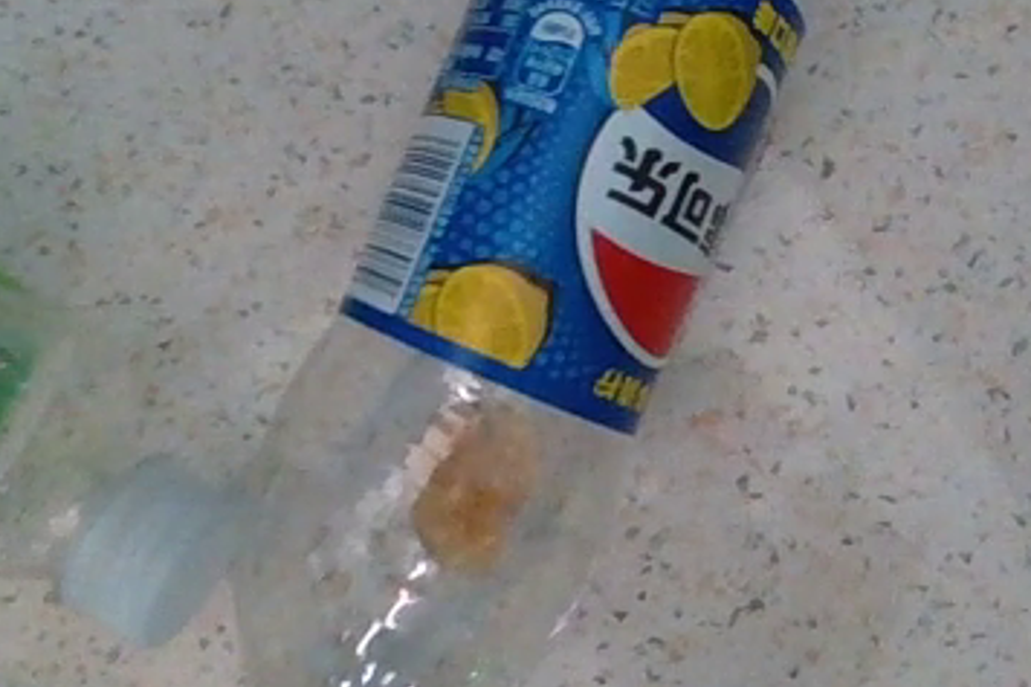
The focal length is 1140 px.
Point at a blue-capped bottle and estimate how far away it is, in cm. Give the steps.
Pixel: (435, 476)
Edge pixels: (390, 191), (686, 317)
Size in pixels = √((686 − 390)² + (317 − 191)²) = 322 px
True size ≈ 5.3 cm
Distance = focal length × true size ÷ size in pixels = 1140 × 5.3 ÷ 322 = 18.8 cm
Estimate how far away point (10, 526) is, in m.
0.200
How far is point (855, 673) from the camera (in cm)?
22.2
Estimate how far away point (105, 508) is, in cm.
20.2
